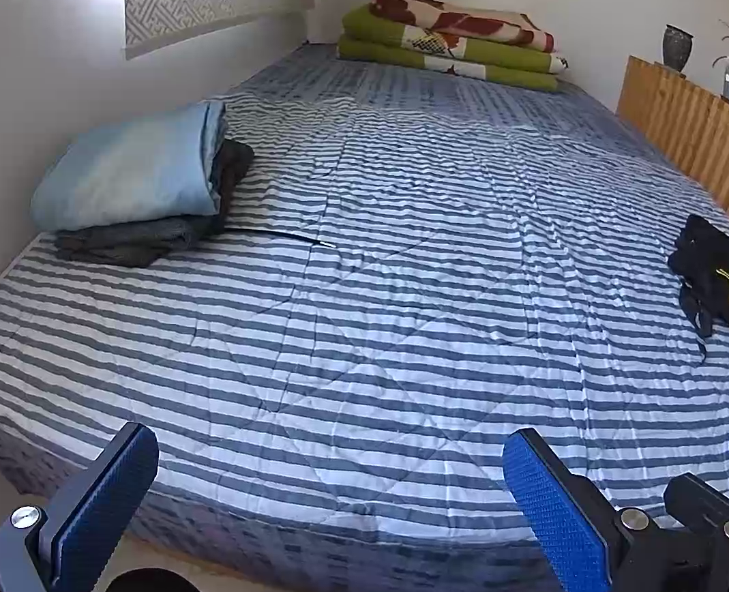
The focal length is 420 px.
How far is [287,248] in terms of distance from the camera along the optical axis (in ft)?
1.904

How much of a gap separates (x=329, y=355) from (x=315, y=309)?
0.070 metres

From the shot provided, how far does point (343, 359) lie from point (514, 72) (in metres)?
1.653

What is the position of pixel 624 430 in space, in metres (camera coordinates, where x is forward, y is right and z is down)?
(0.379, 0.286, 0.143)

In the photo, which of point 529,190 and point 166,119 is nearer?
point 166,119

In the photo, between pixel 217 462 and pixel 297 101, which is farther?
pixel 297 101

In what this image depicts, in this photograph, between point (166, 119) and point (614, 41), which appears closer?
point (166, 119)

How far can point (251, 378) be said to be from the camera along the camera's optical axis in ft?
1.351

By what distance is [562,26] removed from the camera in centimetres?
149.7

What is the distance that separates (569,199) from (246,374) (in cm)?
70.6

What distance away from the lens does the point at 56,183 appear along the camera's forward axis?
1.707 feet

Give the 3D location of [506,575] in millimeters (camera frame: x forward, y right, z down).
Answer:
(342, 151, 282)

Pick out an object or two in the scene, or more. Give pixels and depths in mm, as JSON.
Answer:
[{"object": "bed", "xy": [329, 262], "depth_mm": 562}]

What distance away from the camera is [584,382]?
1.404 ft

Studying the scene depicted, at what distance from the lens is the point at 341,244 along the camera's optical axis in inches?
23.39

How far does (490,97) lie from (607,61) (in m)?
0.796

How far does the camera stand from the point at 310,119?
1.007 metres

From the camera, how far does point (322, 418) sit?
1.262 ft
